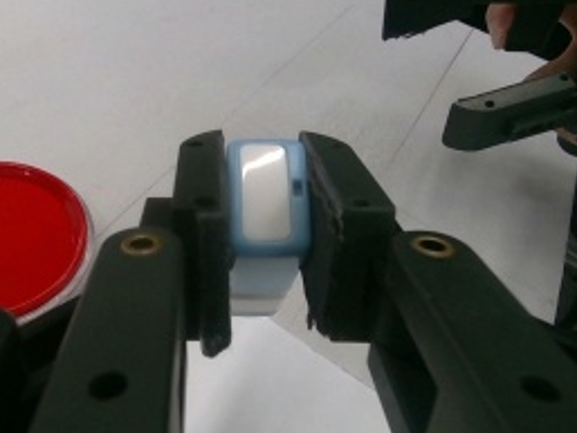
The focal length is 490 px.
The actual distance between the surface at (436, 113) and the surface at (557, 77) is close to 163 millimetres.
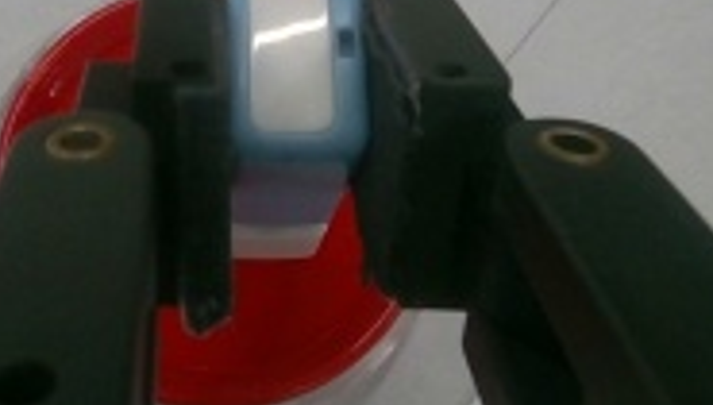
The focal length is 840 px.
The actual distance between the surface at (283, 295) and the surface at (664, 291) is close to 81 millimetres.
